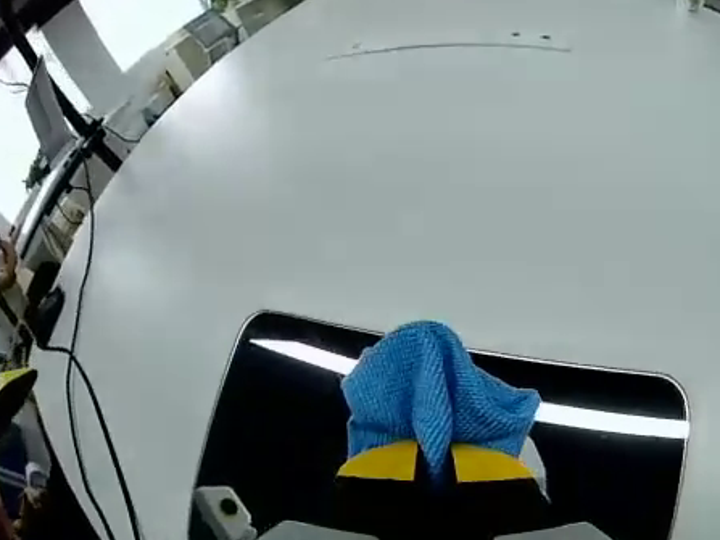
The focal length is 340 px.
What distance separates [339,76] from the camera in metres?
0.35

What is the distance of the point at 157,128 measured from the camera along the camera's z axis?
563 mm

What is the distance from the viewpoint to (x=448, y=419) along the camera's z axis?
0.10 metres

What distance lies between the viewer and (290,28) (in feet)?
2.08

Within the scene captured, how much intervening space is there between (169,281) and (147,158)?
14.06 inches

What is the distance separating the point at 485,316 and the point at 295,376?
98mm

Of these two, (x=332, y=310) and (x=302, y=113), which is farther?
(x=302, y=113)

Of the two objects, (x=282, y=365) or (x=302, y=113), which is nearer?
(x=282, y=365)

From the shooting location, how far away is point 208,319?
0.702 ft

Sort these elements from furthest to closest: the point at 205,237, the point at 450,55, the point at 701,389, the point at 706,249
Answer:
the point at 450,55
the point at 205,237
the point at 706,249
the point at 701,389

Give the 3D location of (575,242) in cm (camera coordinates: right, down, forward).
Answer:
(11.2, -1.6, 15.2)

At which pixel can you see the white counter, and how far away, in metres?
(495, 158), 0.202 metres

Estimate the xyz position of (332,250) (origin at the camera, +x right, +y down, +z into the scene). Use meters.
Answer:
(-0.017, -0.012, 0.205)

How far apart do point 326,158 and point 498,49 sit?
0.23m

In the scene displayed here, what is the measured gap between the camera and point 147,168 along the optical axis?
0.44 m

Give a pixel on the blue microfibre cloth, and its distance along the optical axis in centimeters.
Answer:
(430, 384), 10.6 centimeters

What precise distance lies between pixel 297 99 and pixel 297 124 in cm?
6.5

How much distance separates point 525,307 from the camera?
14.5 cm

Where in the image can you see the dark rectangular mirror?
(608,465)

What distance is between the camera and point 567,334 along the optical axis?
13.0 centimetres
